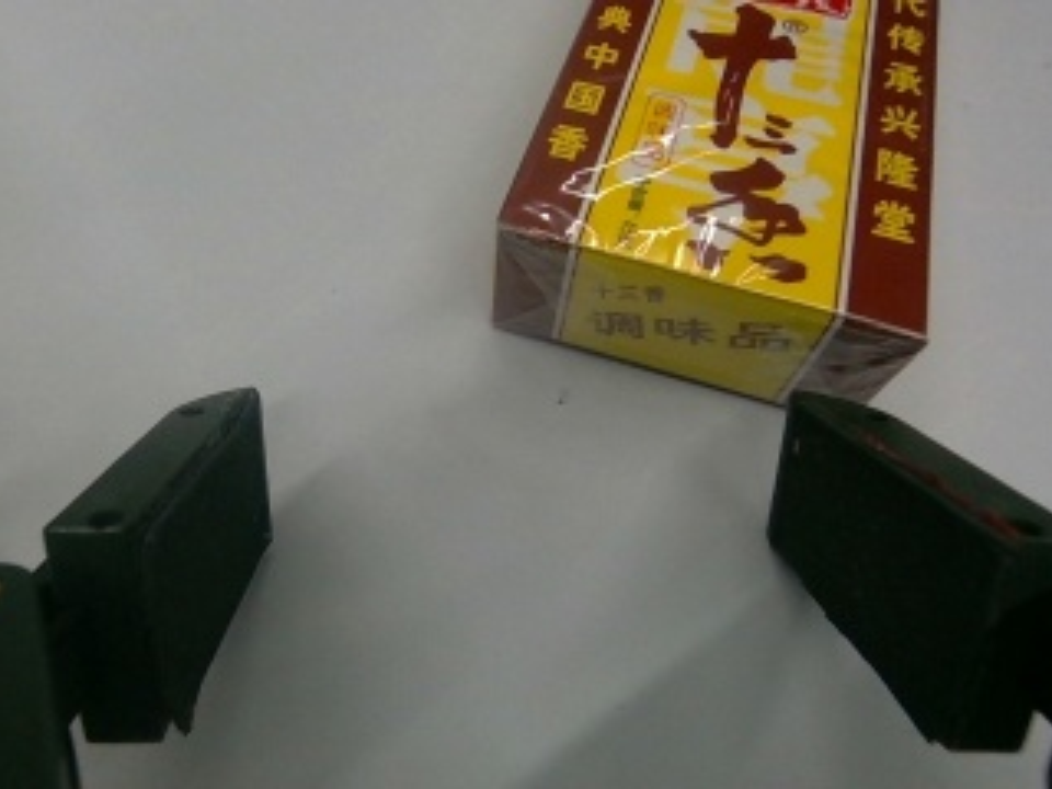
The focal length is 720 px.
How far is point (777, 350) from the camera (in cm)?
10.3
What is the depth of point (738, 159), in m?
0.107
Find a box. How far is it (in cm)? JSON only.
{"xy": [715, 221], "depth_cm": 10.2}
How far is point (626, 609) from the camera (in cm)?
10.0
